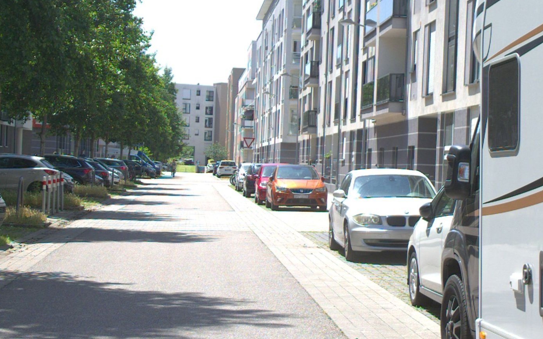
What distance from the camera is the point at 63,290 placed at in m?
15.4

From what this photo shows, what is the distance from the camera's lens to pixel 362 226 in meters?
20.4

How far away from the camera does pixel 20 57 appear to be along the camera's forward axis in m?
31.5

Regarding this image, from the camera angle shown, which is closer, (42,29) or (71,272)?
(71,272)

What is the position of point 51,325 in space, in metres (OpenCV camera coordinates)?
(-1.99, 1.41, 12.17)

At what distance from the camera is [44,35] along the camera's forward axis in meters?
30.2

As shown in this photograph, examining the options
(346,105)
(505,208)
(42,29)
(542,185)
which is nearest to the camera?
(542,185)

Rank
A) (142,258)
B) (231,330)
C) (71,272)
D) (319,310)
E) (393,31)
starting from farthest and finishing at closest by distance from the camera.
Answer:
(393,31) > (142,258) > (71,272) > (319,310) > (231,330)

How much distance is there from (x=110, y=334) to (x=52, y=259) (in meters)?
8.33

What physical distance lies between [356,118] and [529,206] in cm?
5624

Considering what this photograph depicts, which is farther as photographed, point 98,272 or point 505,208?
point 98,272

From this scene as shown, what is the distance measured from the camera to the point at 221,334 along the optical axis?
38.5ft

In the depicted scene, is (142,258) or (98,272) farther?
(142,258)

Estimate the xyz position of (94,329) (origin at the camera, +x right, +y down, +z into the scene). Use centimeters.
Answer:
(-158, 142, 1200)

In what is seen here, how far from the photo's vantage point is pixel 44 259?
19.7 meters

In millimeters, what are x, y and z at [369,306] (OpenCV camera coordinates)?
(1035, 1440, 14291)

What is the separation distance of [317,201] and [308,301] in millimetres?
26960

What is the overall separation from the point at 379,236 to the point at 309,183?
21241mm

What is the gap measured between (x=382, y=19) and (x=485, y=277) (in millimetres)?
47495

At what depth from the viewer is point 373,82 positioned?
57.9 metres

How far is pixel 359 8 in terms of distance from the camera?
64.4 m

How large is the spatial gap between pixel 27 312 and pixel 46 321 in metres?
0.78

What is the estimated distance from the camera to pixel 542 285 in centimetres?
697
